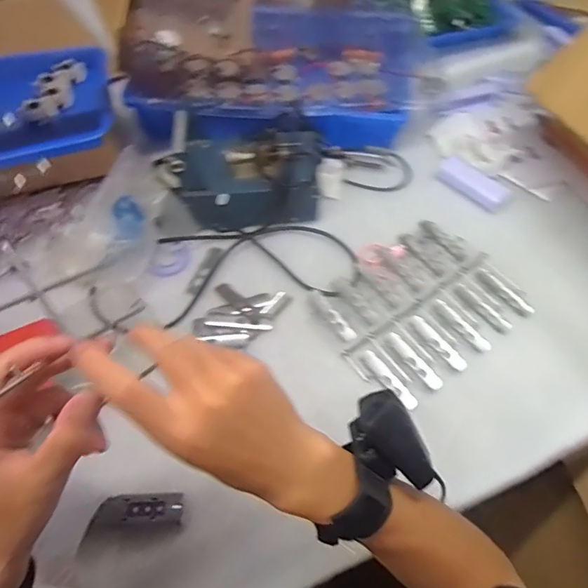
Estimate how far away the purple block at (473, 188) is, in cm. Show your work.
Edges: (440, 162), (505, 203)
Actual size ≈ 11.1 cm
Size in the image = √((505 - 440)² + (203 - 162)²) = 77 px
Focal length ≈ 470 px
Depth = focal length · actual size / size in the image = 470 · 11.1 / 77 = 67.8 cm
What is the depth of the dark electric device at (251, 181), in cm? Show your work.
Edges: (181, 173), (316, 173)
Actual size ≈ 18.5 cm
Size in the image = 316 - 181 = 135 px
Depth = focal length · actual size / size in the image = 470 · 18.5 / 135 = 64.4 cm
